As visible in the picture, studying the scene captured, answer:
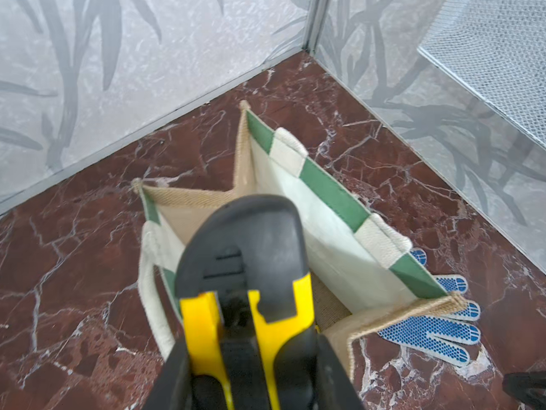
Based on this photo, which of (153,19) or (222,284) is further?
(153,19)

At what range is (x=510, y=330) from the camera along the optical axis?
46.9 centimetres

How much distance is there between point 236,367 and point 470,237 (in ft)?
1.893

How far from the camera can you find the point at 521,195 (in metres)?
0.532

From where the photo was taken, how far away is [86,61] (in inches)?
15.62

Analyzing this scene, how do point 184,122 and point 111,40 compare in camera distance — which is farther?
point 184,122

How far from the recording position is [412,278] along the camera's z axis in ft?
0.791

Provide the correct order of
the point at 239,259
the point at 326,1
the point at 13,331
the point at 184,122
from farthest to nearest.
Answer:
the point at 326,1, the point at 184,122, the point at 13,331, the point at 239,259

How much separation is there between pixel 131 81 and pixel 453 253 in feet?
2.041

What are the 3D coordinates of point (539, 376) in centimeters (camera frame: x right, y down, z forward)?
(20.4, 12.3, 23.1)

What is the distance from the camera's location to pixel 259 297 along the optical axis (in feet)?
0.243

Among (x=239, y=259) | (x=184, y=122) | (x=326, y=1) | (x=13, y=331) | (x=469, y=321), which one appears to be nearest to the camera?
(x=239, y=259)

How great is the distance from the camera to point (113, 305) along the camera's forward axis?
408 mm

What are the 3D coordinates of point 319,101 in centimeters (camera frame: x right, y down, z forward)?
(10.0, -21.2, 61.0)

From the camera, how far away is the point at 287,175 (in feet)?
0.967

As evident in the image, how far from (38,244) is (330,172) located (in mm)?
497

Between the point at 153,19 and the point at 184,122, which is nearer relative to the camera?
the point at 153,19

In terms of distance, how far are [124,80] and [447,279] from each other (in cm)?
62.1

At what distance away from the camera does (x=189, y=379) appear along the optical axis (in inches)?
3.25

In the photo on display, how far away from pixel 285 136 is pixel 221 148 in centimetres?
29.1

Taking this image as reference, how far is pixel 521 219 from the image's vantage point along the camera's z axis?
1.819 feet

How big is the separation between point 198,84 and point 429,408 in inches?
25.17

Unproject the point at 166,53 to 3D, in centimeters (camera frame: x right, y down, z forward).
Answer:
(-18.7, -24.7, 47.4)
